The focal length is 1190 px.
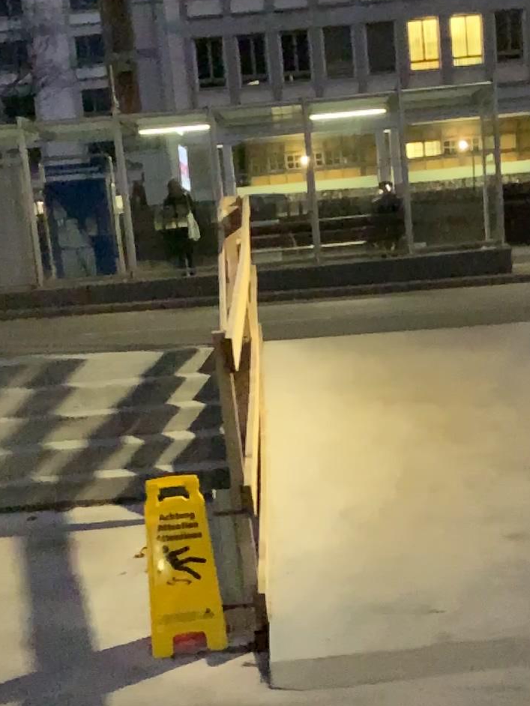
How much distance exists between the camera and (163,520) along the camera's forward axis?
14.7 ft

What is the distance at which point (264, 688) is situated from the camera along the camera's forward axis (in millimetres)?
3738

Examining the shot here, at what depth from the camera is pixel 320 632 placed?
4087 mm

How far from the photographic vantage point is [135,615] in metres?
4.69

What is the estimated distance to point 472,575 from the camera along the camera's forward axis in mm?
4469
